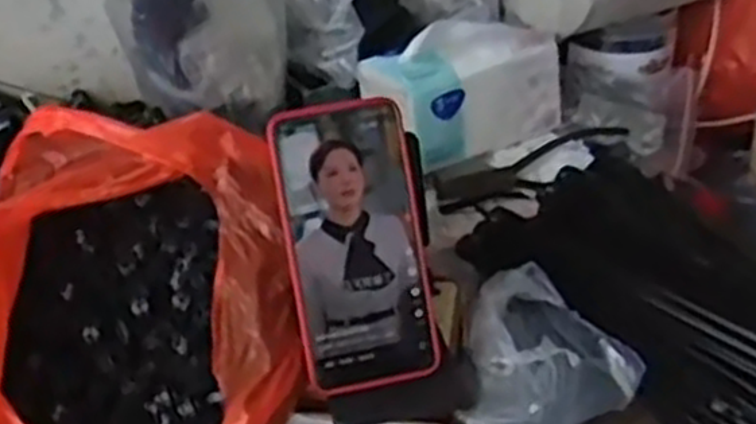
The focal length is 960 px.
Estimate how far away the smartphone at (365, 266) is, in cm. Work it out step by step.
Edge pixels: (336, 100), (384, 387)
Physical size parallel to the image plane ≈ 16.6 cm
Apparent size = √((384 - 336)² + (387 - 100)²) = 291 px
Depth = focal length × physical size / apparent size = 960 × 16.6 / 291 = 54.8 cm
